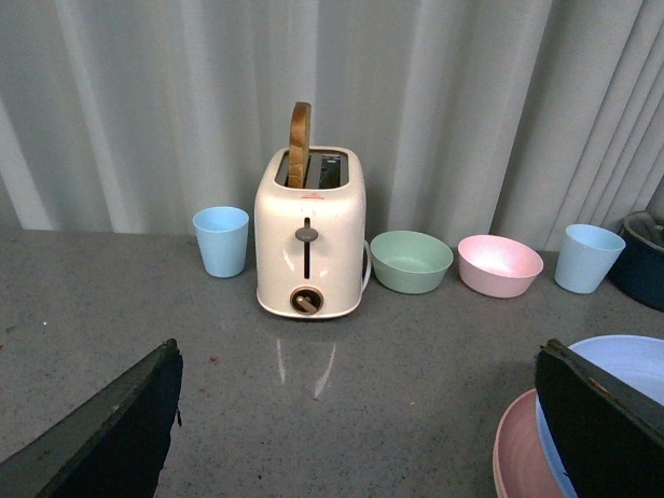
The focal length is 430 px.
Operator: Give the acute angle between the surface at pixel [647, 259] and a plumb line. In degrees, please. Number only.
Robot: 5
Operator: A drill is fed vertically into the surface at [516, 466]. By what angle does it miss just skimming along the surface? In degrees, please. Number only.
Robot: 57
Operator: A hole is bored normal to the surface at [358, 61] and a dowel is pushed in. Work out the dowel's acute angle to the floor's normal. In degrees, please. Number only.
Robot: 84
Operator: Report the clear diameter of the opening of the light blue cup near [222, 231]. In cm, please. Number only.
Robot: 8
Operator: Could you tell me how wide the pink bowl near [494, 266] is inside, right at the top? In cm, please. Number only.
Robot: 11
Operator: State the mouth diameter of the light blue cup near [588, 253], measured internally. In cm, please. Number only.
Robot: 7
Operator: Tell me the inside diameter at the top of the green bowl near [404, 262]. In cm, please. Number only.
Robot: 12
